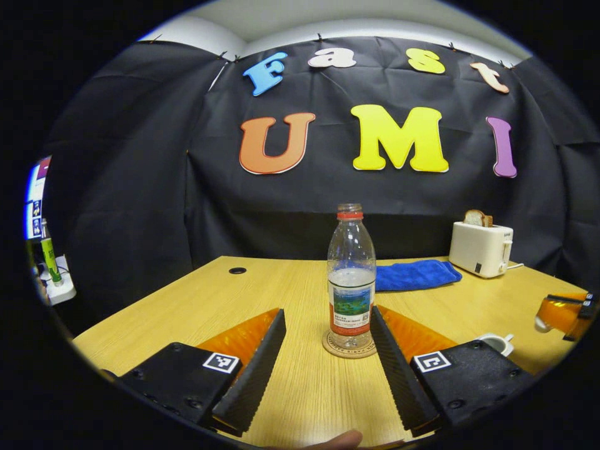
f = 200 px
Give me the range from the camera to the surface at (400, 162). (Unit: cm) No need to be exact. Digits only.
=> 55
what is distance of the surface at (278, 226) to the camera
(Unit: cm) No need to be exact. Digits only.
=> 64
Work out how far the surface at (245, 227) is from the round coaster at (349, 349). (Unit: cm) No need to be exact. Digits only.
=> 56
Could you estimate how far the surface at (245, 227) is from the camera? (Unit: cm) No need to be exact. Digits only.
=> 67
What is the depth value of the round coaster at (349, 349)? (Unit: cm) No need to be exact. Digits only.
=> 19
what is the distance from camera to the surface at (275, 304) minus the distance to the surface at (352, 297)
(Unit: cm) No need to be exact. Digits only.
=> 15
